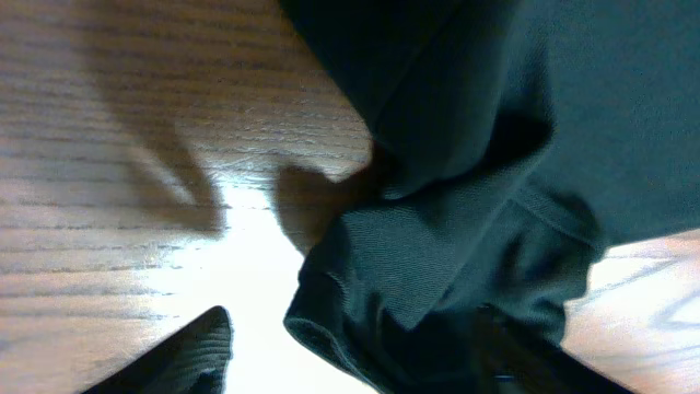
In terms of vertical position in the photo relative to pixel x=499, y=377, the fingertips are further up.
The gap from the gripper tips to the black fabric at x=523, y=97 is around 0.093 meters.
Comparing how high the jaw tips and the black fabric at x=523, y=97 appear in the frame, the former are lower.
